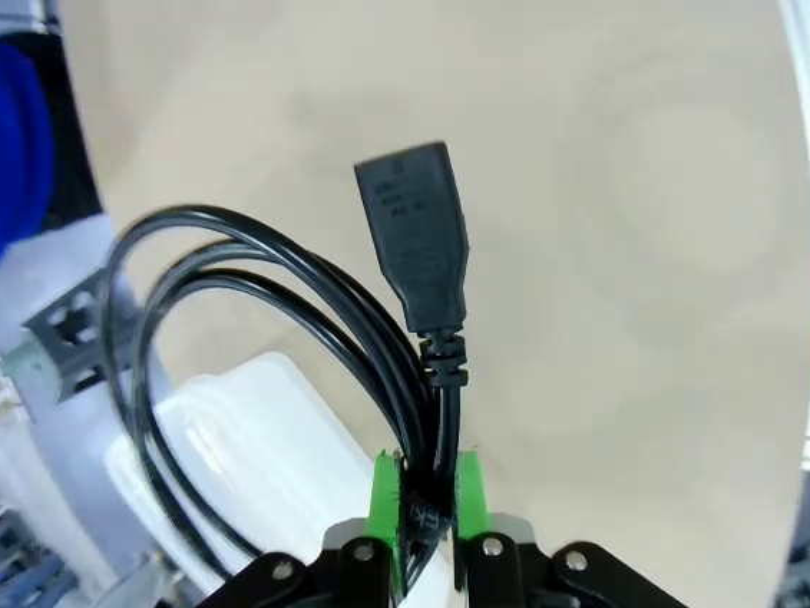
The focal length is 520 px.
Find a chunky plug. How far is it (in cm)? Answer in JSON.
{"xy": [417, 244], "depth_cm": 12.5}
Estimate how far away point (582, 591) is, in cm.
9.2
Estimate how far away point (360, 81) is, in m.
0.328
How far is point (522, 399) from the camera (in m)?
0.401
